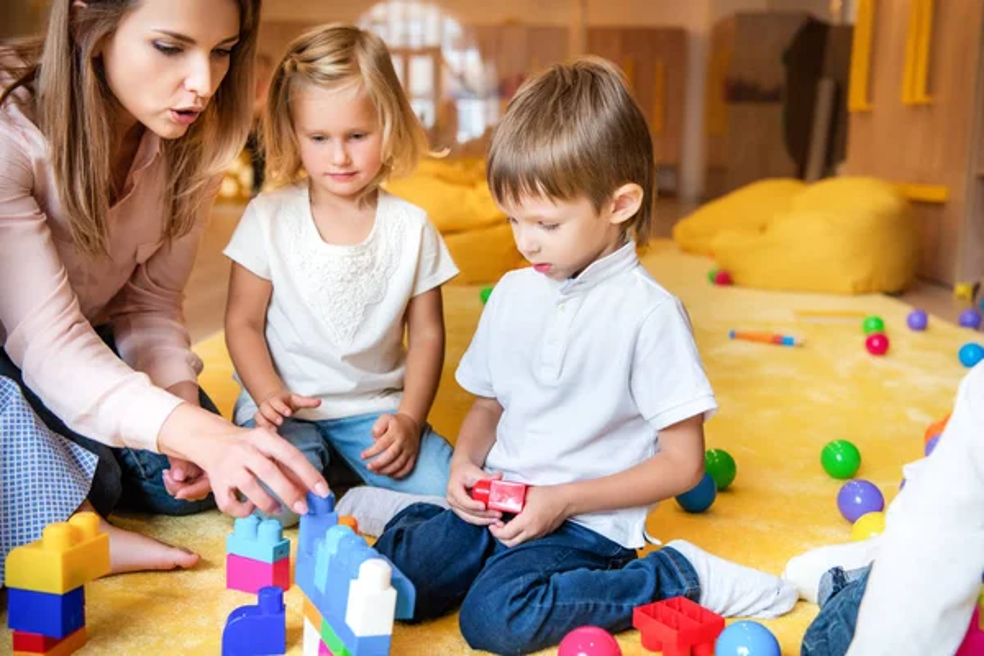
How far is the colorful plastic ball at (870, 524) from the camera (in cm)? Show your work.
Edges: (851, 532), (885, 519)
True span ≈ 4.3 cm
Span in pixels = √((885 − 851)² + (532 − 519)²) = 36 px
Focal length ≈ 1050 px
Distance = focal length × true span ÷ span in pixels = 1050 × 4.3 ÷ 36 = 125.4 cm
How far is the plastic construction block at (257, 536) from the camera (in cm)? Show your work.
Edges: (226, 542), (289, 542)
True span ≈ 6.7 cm
Span in pixels = 289 − 226 = 63 px
Distance = focal length × true span ÷ span in pixels = 1050 × 6.7 ÷ 63 = 111.7 cm
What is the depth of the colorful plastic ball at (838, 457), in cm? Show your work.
Edges: (820, 459), (861, 459)
True span ≈ 6.0 cm
Span in pixels = 861 − 820 = 41 px
Distance = focal length × true span ÷ span in pixels = 1050 × 6.0 ÷ 41 = 153.7 cm
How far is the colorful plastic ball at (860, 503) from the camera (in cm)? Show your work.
Edges: (837, 508), (880, 491)
True span ≈ 6.0 cm
Span in pixels = √((880 − 837)² + (508 − 491)²) = 46 px
Distance = focal length × true span ÷ span in pixels = 1050 × 6.0 ÷ 46 = 137.0 cm
